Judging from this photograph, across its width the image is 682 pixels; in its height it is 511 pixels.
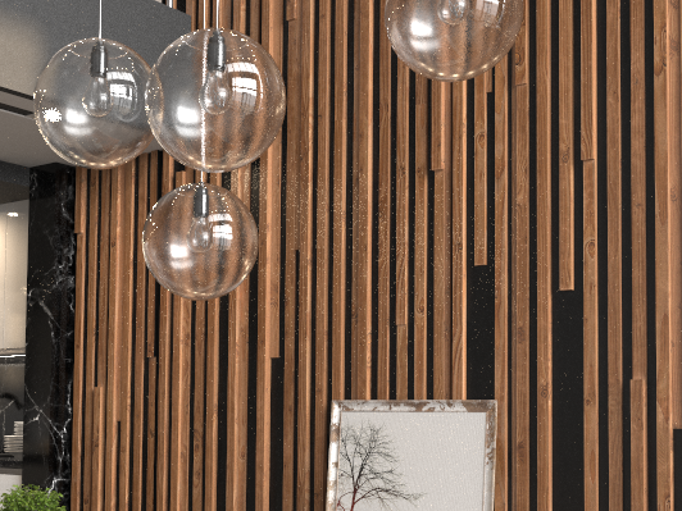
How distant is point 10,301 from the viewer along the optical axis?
594cm

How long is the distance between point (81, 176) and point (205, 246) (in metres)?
3.58

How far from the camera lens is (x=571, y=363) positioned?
4.06m

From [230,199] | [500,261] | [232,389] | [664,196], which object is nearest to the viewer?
[230,199]

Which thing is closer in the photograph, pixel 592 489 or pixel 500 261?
pixel 592 489

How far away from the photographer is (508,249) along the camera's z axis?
4261mm

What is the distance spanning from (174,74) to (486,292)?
8.62 ft

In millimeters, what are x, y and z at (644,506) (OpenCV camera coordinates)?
(1007, 842, 3811)

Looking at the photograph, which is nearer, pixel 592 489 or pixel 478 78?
pixel 592 489

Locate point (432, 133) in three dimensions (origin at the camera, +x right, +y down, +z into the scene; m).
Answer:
(0.35, -0.46, 4.46)

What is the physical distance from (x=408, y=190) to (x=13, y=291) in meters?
2.50

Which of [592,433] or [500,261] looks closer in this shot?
[592,433]

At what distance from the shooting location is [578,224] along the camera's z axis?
4122 millimetres

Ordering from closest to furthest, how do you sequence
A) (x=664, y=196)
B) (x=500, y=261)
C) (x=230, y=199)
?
(x=230, y=199) → (x=664, y=196) → (x=500, y=261)

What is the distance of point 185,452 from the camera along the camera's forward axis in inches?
197

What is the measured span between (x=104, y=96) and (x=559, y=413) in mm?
2540

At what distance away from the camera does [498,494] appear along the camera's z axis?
413 cm

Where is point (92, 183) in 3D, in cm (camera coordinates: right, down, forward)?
(-124, -36, 556)

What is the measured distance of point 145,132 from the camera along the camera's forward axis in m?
2.05

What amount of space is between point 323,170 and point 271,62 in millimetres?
2875

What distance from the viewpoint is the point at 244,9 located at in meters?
5.14

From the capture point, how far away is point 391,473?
4336 mm

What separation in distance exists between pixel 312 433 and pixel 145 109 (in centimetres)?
280
